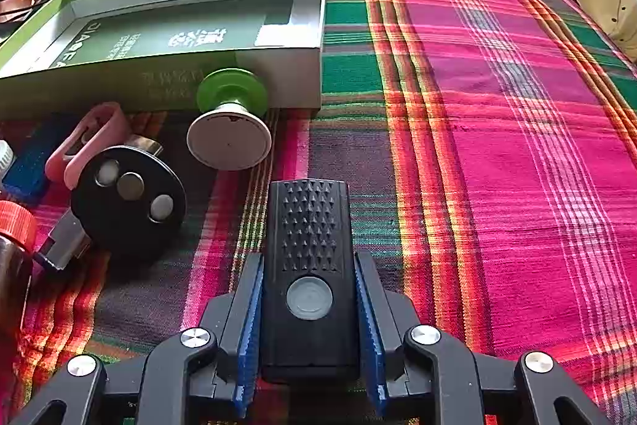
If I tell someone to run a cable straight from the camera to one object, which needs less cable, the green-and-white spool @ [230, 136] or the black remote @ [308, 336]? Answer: the black remote
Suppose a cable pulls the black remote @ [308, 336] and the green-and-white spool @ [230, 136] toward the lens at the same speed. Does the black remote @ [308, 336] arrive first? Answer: yes
